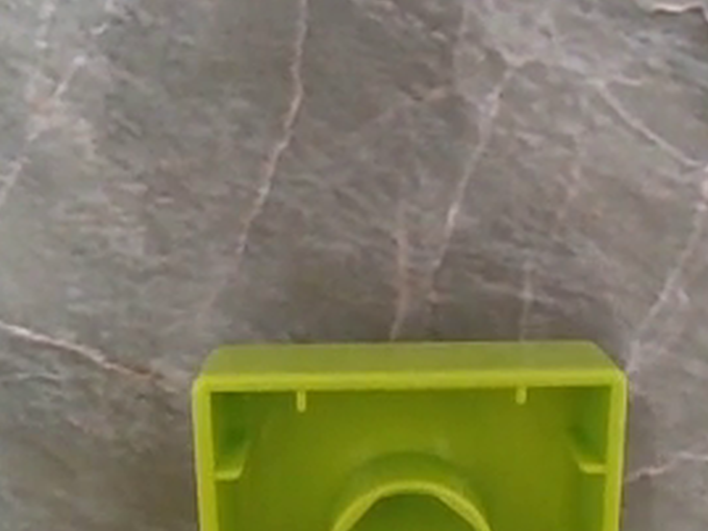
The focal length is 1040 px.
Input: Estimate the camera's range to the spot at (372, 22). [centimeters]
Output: 9cm
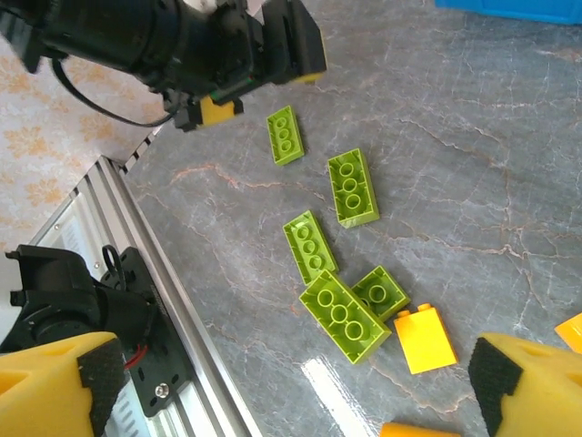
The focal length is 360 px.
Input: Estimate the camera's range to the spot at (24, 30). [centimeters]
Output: 17cm
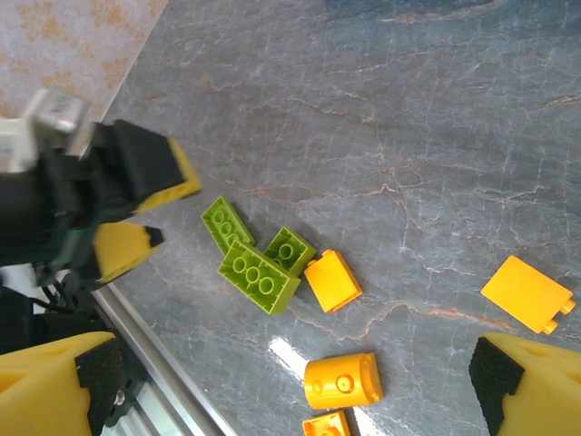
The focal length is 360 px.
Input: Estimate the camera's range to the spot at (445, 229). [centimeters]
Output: 26cm
